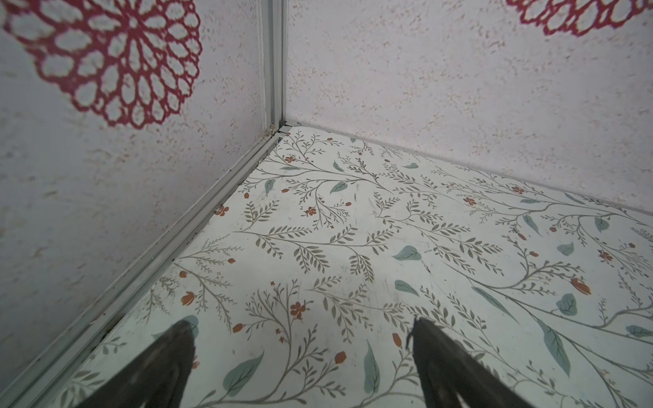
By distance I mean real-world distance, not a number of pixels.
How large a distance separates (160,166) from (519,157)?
21.29 inches

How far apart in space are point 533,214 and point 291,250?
325 mm

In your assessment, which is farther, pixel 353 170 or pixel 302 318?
pixel 353 170

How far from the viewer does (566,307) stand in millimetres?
243

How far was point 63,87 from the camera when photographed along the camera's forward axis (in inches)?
6.30

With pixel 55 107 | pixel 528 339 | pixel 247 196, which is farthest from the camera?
pixel 247 196

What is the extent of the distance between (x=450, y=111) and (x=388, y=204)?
21.0 cm

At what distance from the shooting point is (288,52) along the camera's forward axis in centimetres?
41.6

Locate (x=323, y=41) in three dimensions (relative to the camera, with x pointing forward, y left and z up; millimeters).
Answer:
(392, 7, 258)

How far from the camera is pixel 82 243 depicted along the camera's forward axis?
0.200 metres

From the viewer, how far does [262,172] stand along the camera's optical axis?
0.328 meters

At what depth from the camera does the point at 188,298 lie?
19.6 cm

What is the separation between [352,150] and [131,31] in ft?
0.996

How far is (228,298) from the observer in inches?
7.92

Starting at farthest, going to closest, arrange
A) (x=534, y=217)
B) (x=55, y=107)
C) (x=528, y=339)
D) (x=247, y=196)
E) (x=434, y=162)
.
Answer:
1. (x=434, y=162)
2. (x=534, y=217)
3. (x=247, y=196)
4. (x=528, y=339)
5. (x=55, y=107)

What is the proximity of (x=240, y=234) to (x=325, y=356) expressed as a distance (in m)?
0.141

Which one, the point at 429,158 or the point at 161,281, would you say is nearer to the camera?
the point at 161,281

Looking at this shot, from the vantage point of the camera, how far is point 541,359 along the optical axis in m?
0.206

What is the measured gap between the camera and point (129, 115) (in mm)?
213

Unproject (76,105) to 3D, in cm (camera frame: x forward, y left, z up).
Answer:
(17.0, 20.2, 7.5)

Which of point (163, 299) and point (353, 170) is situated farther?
point (353, 170)

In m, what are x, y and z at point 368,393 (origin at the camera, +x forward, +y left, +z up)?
(0.171, -0.030, -0.127)

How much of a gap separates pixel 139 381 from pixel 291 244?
0.619 ft
